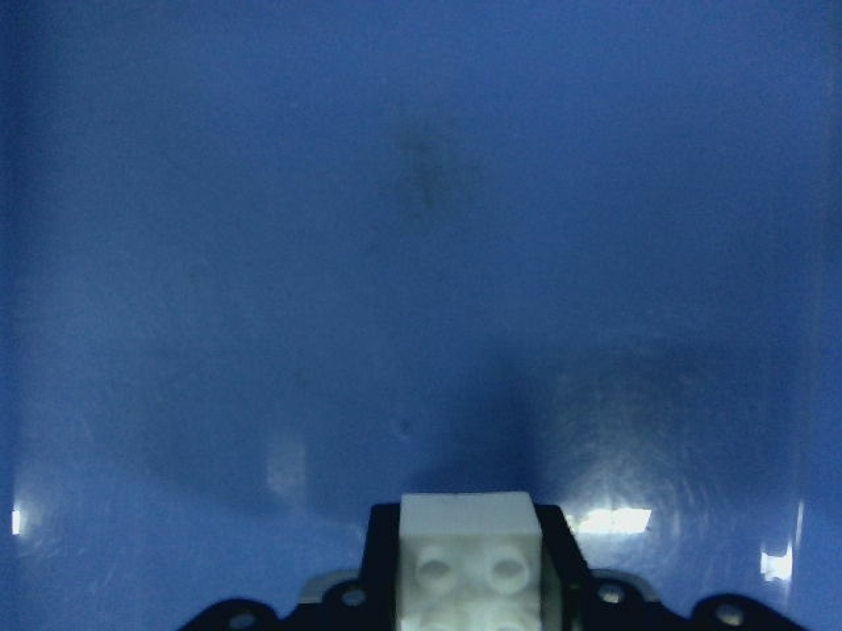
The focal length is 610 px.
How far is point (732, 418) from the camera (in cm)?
17.0
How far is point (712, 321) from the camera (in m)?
0.167
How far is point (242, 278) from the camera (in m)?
0.161
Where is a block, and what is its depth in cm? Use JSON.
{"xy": [469, 564], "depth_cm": 13.6}
